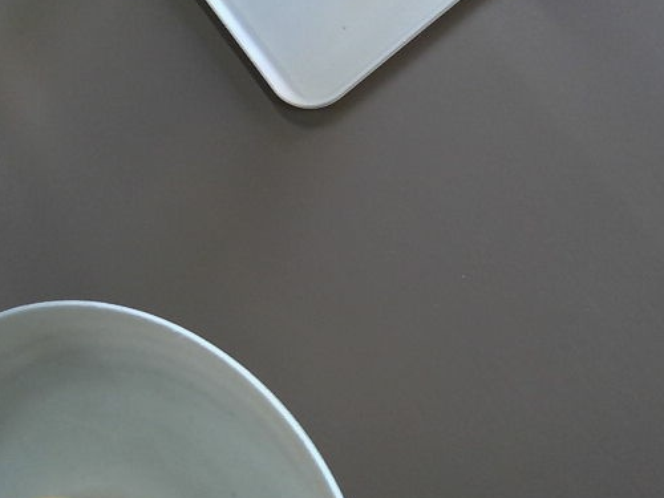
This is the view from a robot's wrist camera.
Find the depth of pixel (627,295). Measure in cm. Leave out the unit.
37.2
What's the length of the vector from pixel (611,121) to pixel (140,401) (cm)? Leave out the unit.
33.0
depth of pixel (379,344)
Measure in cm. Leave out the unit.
40.4
